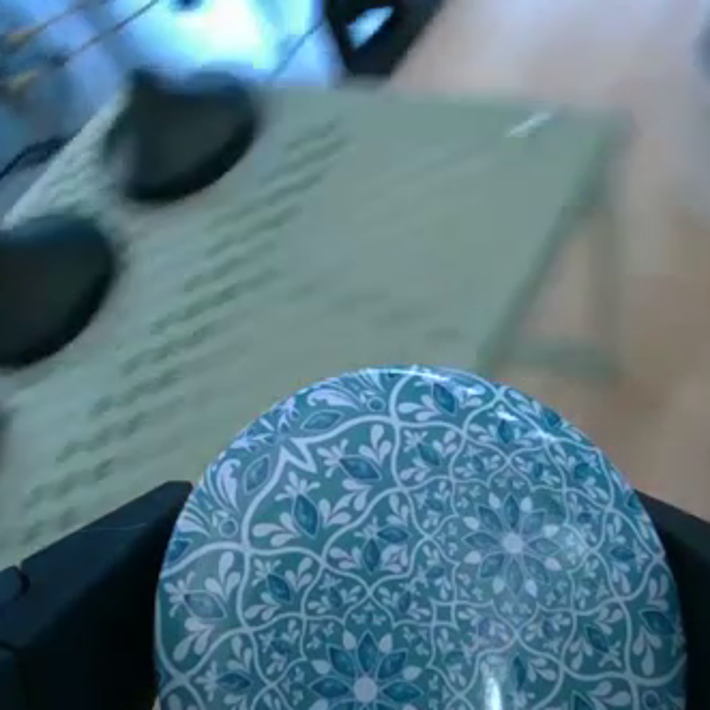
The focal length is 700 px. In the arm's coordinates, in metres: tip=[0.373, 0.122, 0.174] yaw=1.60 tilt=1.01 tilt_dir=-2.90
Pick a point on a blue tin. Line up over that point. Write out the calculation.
Blue tin: at (421, 563)
Spot straight below the gripper: (392, 514)
Offset right in the image ≈ 0.008 m
Offset up in the image ≈ -0.018 m
Image right, in the arm's axes = (cos(yaw), sin(yaw)) = (cos(1.60), sin(1.60)) = (-0.029, 1.000)
Image up, in the arm's axes = (-sin(yaw), cos(yaw)) = (-1.000, -0.029)
Move = offset right · image right + offset up · image up = 0.008 · (-0.029, 1.000) + (-0.018) · (-1.000, -0.029) = (0.018, 0.009) m
Target = tip + move = (0.373, 0.122) + (0.018, 0.009) = (0.391, 0.131) m
Distance to move = √(0.018² + 0.009²) = 0.02012 m
Lined up to begin with (within 0.02 m)? 0.02012 ≥ 0.02, so no
